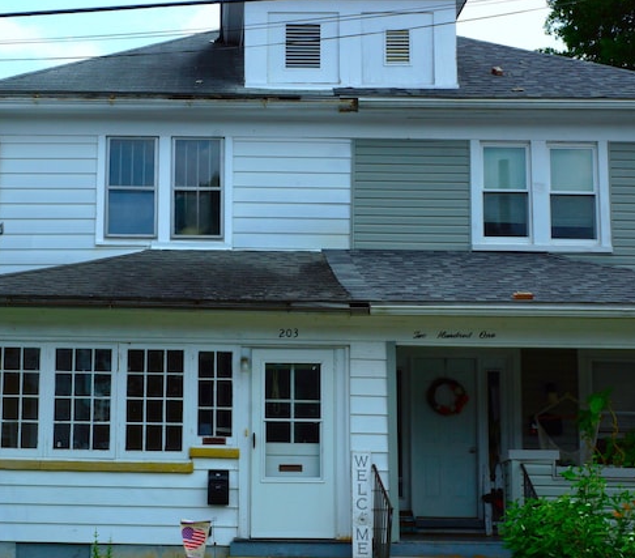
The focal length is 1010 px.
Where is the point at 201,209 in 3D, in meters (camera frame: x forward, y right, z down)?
(13.19, -1.51, -0.91)

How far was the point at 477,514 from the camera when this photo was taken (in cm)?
1279

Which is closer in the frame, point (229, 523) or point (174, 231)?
point (229, 523)

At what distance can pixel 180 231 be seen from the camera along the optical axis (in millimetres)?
13115

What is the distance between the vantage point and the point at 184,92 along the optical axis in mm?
13205

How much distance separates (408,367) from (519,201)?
105 inches

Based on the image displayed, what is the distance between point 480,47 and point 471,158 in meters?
3.54

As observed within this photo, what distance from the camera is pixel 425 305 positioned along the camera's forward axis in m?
10.7

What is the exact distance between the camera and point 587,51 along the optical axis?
84.5 feet

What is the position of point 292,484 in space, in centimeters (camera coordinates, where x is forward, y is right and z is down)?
(1101, -28, 225)

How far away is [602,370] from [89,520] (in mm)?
6908

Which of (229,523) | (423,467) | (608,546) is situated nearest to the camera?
(608,546)

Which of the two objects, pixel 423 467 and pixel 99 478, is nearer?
pixel 99 478

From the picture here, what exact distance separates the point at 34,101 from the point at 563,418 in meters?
7.96

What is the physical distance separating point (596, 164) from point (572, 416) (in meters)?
3.37

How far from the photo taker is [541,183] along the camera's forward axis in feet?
44.1

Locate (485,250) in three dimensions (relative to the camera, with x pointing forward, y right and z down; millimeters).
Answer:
(13249, 2201, -376)

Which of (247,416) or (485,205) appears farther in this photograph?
(485,205)

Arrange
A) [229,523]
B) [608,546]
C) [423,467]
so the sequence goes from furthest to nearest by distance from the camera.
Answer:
1. [423,467]
2. [229,523]
3. [608,546]

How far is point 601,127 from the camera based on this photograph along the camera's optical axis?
44.5 feet

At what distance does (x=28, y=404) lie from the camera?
11010mm

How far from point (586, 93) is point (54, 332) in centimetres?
767

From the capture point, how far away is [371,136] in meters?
13.4
